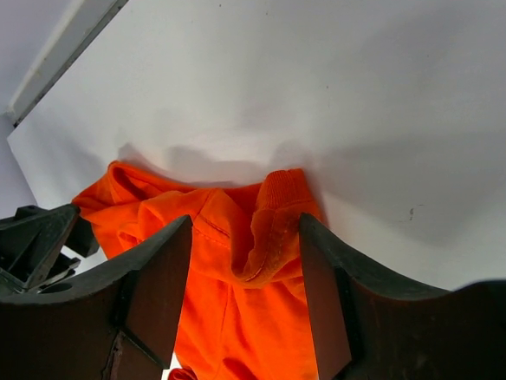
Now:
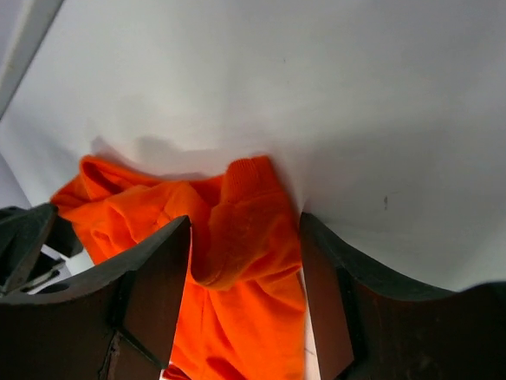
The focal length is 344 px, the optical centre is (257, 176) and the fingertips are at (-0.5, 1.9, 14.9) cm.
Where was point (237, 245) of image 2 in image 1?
[276, 246]
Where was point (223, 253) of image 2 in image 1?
[264, 253]
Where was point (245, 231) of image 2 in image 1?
[284, 234]
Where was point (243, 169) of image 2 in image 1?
[281, 179]
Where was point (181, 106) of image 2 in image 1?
[216, 119]
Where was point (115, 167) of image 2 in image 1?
[143, 173]
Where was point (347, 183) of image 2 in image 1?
[377, 195]
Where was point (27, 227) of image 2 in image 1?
[50, 227]
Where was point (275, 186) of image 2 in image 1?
[308, 196]
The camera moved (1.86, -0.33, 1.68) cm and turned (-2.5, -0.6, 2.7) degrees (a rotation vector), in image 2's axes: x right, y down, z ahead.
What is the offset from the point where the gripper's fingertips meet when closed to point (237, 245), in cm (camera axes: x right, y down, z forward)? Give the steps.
Same point in image 1: (276, 246)
Lens distortion: small
Without the rotation = (276, 246) rotated by (2.5, 0.6, -2.7) degrees = (282, 229)
Parallax in x = 282 - 237 = 45 px
Pixels from centre = 282 - 257 = 25 px
Depth = (focal length * move right - pixels from centre * move ahead) / parallax = (344 * 1.86 - 25 * 1.68) / 45 = (639.84 - 42) / 45 = 597.84 / 45 = 13.3 cm
Right of the camera = (x - centre x) * depth / focal length = (237 - 257) * 13.3 / 344 = -0.8 cm
Down from the camera = (y - centre y) * depth / focal length = (245 - 176) * 13.3 / 344 = 2.7 cm
Offset = (right, down, depth) - fingertips = (-0.8, 2.7, 13.3) - (-0.5, 1.9, 14.9) = (-0.3, 0.8, -1.6) cm
Is that point where the fingertips would close? yes
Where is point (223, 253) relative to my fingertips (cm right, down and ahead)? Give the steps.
Same point in image 1: (264, 253)
Lens distortion: small
Without the rotation = (264, 253) rotated by (2.5, 0.6, -2.7) degrees = (271, 237)
Parallax in x = 271 - 223 = 48 px
Pixels from centre = 271 - 257 = 14 px
Depth = (focal length * move right - pixels from centre * move ahead) / parallax = (344 * 1.86 - 14 * 1.68) / 48 = (639.84 - 23.52) / 48 = 616.32 / 48 = 12.8 cm
Right of the camera = (x - centre x) * depth / focal length = (223 - 257) * 12.8 / 344 = -1.3 cm
Down from the camera = (y - centre y) * depth / focal length = (253 - 176) * 12.8 / 344 = 2.9 cm
Offset = (right, down, depth) - fingertips = (-1.3, 2.9, 12.8) - (-0.5, 1.9, 14.9) = (-0.8, 1.0, -2.1) cm
Is that point where the fingertips would close? maybe
